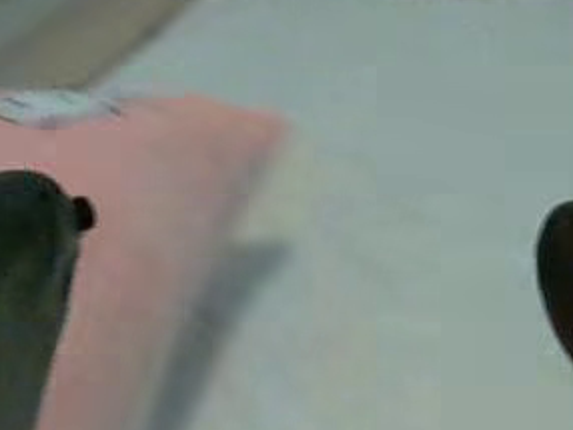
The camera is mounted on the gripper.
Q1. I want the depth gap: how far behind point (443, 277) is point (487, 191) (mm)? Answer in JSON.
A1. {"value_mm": 82}

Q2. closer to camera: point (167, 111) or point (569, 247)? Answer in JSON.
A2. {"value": "point (569, 247)"}

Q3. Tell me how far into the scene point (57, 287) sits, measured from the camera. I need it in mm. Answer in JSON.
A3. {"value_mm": 95}

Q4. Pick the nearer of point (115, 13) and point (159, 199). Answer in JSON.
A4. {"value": "point (159, 199)"}

